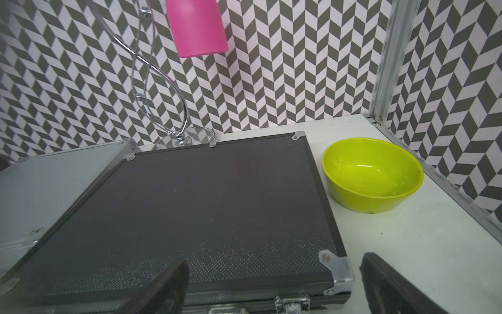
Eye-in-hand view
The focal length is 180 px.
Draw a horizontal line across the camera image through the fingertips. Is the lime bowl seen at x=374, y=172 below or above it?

above

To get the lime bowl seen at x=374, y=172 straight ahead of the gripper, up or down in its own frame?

down

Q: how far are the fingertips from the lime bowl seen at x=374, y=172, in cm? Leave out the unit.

29

